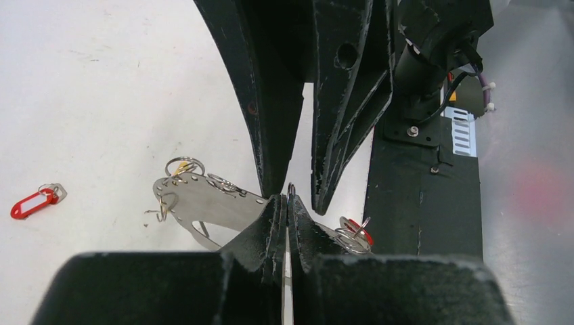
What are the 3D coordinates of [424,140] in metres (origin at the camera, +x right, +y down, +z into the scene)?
(0.164, -0.031, 0.359)

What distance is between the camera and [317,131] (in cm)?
12.9

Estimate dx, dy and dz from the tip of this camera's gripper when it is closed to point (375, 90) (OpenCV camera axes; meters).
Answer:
(0.045, -0.057, 0.000)

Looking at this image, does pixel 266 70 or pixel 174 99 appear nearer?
pixel 266 70

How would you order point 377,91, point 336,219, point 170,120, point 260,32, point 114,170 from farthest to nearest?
point 170,120, point 114,170, point 336,219, point 377,91, point 260,32

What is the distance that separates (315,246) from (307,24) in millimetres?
96

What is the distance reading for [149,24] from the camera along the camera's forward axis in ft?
1.497

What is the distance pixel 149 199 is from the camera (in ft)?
1.092

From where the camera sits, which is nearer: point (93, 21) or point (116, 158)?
point (116, 158)

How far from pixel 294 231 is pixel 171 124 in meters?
0.328

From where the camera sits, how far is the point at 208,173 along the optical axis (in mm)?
346

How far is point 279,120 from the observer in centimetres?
14.9

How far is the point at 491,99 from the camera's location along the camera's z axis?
39.6 centimetres

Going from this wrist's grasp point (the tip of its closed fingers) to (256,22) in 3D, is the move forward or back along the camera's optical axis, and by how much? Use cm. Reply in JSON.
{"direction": "back", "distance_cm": 2.9}

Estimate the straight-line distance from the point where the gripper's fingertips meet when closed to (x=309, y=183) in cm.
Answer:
19.3

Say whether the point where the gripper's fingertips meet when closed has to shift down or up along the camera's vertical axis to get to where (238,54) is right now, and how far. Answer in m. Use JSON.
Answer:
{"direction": "up", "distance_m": 0.065}

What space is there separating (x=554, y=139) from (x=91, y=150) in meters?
0.584

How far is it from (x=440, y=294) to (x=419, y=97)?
1.286 ft

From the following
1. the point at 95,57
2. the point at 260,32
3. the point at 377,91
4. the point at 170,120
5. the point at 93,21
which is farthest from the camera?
the point at 93,21

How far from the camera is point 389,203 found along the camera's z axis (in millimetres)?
329

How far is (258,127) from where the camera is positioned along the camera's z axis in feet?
0.451

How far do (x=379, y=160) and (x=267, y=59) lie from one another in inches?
9.96

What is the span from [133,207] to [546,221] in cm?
46.3

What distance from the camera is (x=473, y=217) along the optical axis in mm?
322

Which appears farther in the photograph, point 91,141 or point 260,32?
point 91,141

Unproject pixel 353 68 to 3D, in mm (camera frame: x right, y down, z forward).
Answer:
(24, -37, 113)

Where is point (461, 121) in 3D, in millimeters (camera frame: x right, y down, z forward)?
(221, -57, 377)
